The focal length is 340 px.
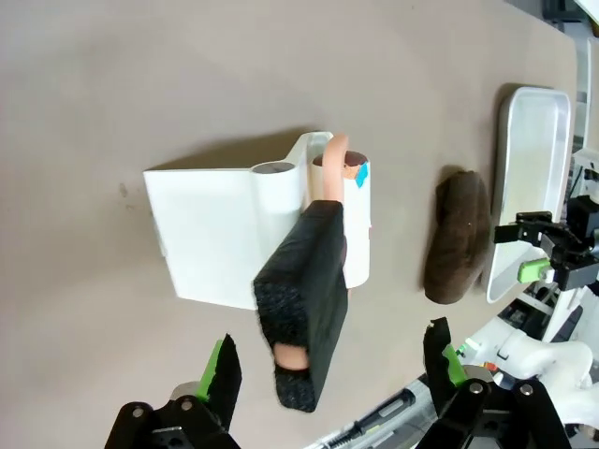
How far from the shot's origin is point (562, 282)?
294mm

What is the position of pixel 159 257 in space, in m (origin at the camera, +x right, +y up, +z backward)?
(-0.104, -0.021, -0.238)

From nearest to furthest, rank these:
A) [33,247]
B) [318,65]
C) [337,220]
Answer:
1. [337,220]
2. [33,247]
3. [318,65]

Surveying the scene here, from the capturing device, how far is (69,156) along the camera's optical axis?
0.181 m

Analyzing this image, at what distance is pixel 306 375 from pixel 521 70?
0.527m

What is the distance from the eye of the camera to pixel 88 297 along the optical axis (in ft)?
0.715

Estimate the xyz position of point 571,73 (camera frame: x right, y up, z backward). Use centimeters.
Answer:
(59.8, 34.4, -51.4)

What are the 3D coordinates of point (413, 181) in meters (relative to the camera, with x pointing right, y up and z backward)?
(0.121, 0.052, -0.346)

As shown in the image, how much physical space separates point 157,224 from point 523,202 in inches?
22.89

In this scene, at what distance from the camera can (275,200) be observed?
17.0 centimetres

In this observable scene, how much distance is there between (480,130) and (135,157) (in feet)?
1.293

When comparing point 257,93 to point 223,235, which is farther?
point 257,93

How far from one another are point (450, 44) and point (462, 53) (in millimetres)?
26

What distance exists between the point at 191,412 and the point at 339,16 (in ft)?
0.924

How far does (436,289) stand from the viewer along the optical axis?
399mm

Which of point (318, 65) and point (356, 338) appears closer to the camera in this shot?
point (318, 65)

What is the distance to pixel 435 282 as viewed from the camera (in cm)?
39.8

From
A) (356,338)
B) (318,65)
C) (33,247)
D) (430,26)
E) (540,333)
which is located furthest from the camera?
(540,333)

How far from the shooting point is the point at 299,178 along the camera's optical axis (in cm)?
17.2

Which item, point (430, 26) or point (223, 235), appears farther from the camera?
point (430, 26)

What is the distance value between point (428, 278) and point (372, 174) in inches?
6.91

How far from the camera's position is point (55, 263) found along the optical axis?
19.7 centimetres

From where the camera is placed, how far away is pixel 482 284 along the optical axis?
50.7 centimetres
